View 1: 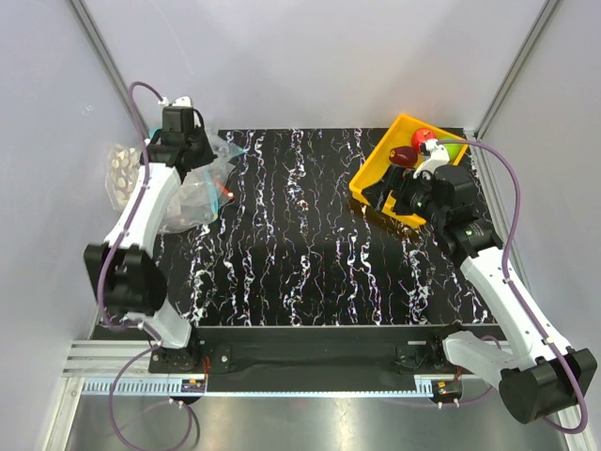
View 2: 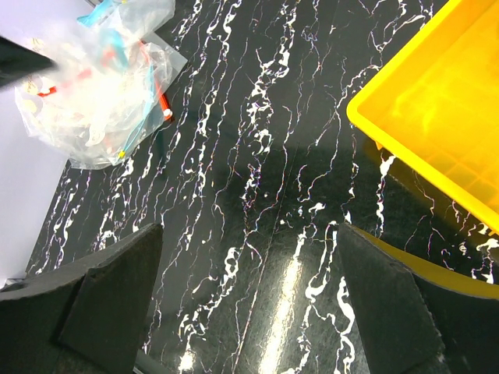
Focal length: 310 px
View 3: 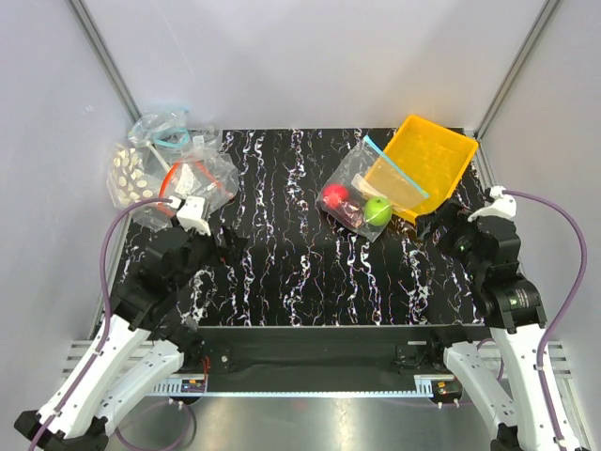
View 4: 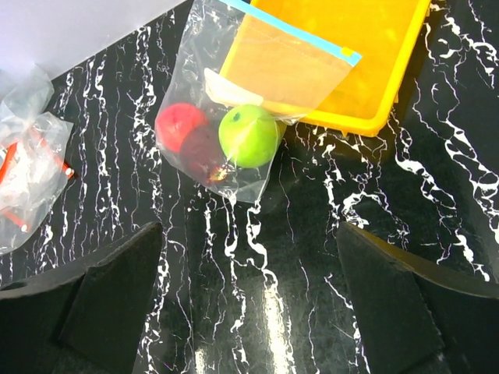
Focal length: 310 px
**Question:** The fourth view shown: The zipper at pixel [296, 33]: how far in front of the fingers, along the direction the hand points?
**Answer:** 33.4 cm.

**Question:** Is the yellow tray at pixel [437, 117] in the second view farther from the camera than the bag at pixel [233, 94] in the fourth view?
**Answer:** Nope.

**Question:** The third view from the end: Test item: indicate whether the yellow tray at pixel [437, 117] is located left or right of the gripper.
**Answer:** Right.

